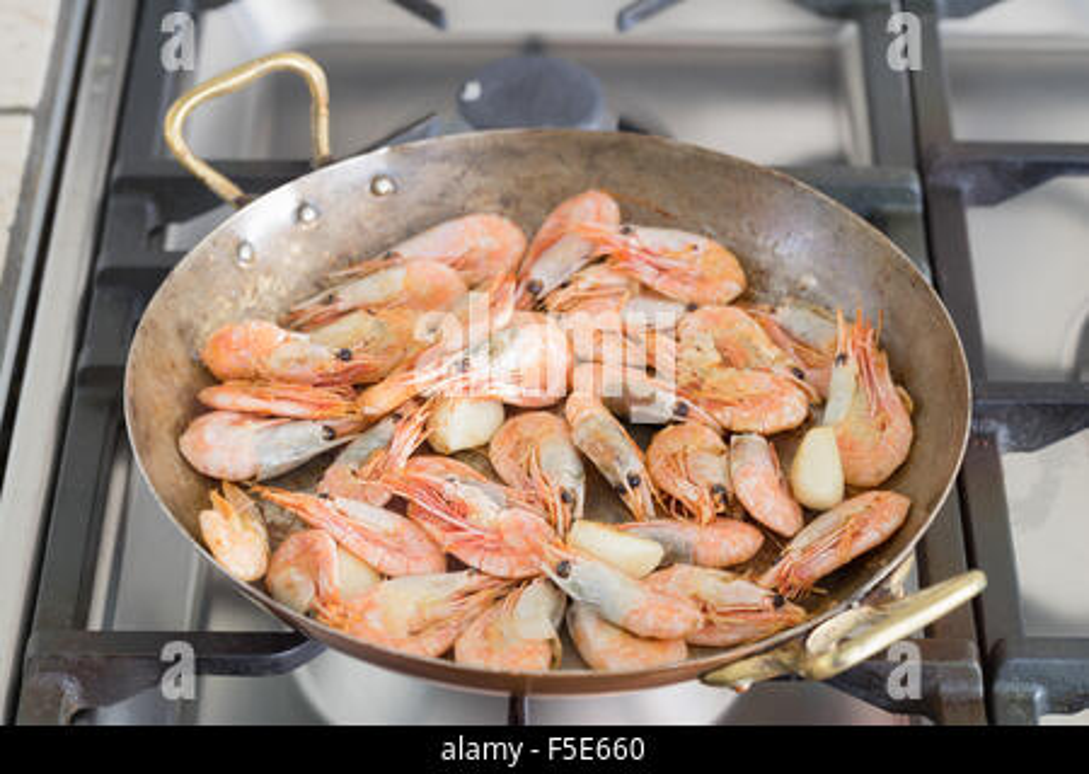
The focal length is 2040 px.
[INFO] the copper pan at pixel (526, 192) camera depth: 74.1 cm
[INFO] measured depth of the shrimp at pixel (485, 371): 68.2 cm
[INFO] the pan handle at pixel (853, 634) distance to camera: 60.4 cm
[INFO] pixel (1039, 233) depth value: 78.1 cm
